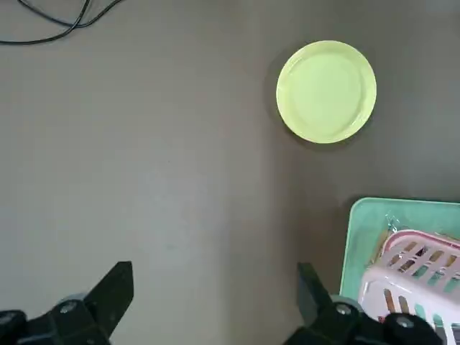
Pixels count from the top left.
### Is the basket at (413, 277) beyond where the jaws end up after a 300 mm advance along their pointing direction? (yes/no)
No

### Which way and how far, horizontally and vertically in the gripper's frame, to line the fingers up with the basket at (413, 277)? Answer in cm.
21 cm right, 8 cm down.

